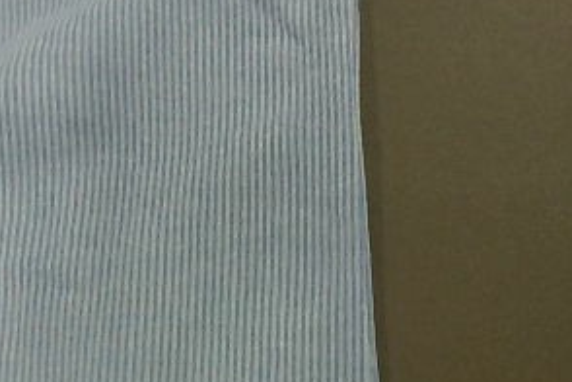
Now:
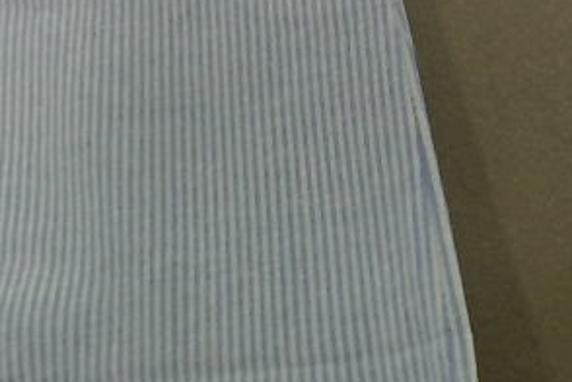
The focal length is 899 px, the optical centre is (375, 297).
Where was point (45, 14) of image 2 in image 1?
[71, 295]
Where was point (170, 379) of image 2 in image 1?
out of view
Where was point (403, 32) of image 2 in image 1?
[374, 381]
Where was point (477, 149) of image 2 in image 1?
out of view
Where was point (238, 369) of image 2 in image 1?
out of view
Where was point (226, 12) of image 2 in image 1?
[228, 329]
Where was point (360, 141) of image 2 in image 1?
out of view
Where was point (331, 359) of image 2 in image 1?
out of view
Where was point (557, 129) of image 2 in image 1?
out of view
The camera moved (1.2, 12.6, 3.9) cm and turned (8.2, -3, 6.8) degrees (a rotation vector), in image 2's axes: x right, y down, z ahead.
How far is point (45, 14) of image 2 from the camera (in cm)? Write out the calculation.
Same point in image 1: (71, 295)
Lens distortion: small
Without the rotation = (71, 295) rotated by (-8.2, 3, -6.8) degrees = (129, 457)
Parallax in y = 457 - 14 = 443 px
Pixels from centre = 457 - 297 = 160 px
Depth = (focal length × move down - pixels from centre × move ahead) / parallax = (899 × 12.6 - 160 × 3.9) / 443 = (11327.4 - 624) / 443 = 10703.4 / 443 = 24.2 cm
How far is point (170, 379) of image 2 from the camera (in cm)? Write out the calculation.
Same point in image 1: out of view, so can't triangulate
Estimated depth ≈ 19.9 cm
